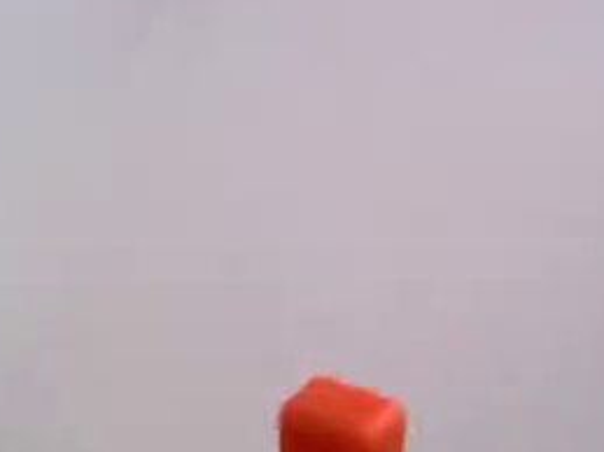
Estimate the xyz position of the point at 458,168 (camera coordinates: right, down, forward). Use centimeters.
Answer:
(14.8, -5.3, 86.5)

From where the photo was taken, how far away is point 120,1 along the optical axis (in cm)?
84.6

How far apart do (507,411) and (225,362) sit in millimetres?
287

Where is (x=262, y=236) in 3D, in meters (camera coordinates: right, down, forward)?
(-0.038, 0.012, 0.910)

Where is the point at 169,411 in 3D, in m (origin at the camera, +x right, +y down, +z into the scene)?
(-0.138, 0.194, 0.942)

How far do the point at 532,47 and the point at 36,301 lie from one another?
0.549 m

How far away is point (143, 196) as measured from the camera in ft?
3.058

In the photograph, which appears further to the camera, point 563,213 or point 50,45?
point 563,213

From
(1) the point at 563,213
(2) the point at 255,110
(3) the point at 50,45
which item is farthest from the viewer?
(2) the point at 255,110

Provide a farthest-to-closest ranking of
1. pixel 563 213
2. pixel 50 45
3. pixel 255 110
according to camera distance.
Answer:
pixel 255 110 → pixel 563 213 → pixel 50 45

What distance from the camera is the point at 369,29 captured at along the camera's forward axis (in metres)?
0.875

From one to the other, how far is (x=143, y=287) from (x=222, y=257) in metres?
0.090

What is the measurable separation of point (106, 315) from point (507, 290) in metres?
0.409

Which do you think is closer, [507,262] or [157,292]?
[507,262]

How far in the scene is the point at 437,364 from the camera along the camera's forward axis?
0.881m

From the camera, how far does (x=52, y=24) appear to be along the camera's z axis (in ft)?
2.477

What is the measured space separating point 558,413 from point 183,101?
0.477 m

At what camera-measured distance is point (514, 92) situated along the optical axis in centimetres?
85.0

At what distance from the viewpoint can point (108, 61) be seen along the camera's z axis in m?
0.874

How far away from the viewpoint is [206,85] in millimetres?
912

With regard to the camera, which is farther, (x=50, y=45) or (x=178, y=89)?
(x=178, y=89)

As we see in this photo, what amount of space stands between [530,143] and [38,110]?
43.7cm

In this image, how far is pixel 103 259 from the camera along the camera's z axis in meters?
0.945
